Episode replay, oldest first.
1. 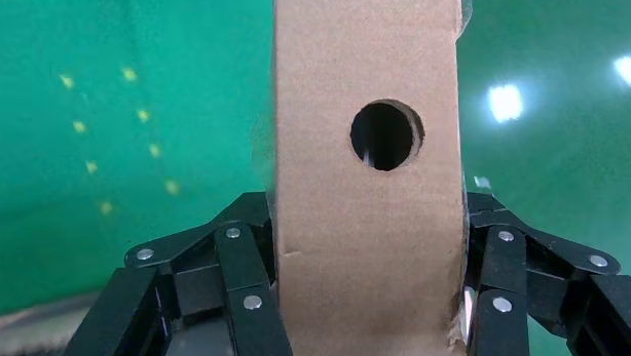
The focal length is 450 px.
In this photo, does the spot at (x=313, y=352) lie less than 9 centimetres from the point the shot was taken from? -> no
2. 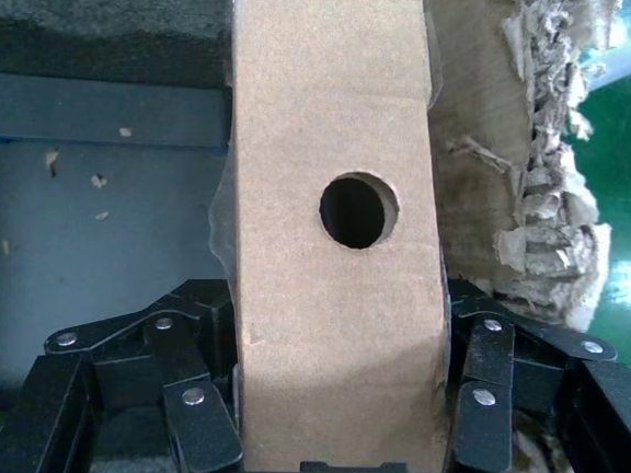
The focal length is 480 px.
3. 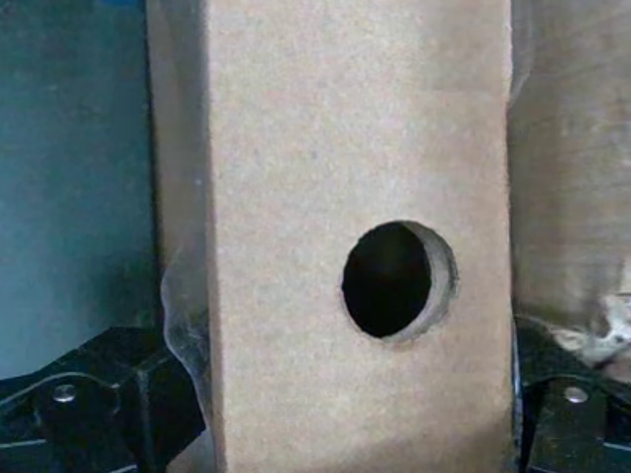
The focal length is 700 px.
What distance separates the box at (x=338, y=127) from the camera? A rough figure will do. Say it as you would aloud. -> eleven centimetres
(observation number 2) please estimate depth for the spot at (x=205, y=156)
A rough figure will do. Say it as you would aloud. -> thirty-five centimetres
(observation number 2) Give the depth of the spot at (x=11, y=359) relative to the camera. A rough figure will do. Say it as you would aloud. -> thirty-two centimetres
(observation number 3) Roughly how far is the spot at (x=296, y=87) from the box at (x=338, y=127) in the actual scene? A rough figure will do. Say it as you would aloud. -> one centimetre
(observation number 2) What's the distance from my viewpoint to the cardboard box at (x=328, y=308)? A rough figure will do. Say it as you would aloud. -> eleven centimetres
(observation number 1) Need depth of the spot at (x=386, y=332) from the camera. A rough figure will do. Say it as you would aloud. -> twelve centimetres
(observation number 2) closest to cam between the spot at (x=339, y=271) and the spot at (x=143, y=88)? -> the spot at (x=339, y=271)
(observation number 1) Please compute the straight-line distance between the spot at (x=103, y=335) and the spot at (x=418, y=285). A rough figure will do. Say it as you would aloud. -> seven centimetres
